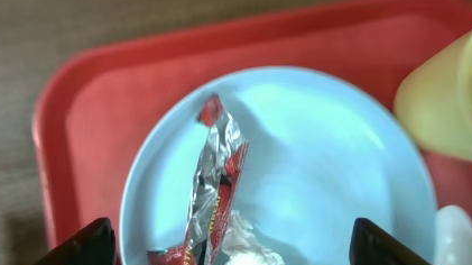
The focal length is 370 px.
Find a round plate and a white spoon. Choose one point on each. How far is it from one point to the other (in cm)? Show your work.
Round plate: pixel (333, 170), depth ≈ 23.2 cm
White spoon: pixel (461, 259), depth ≈ 22.0 cm
Gap in the image plane ≈ 9.3 cm
Depth gap = 23.2 - 22.0 = 1.2 cm
Distance = √(gap in the image plane² + depth gap²) = √(9.3² + 1.2²) = 9.4 cm
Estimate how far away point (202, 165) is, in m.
0.19
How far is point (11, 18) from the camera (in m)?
0.25
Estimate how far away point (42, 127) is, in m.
0.22
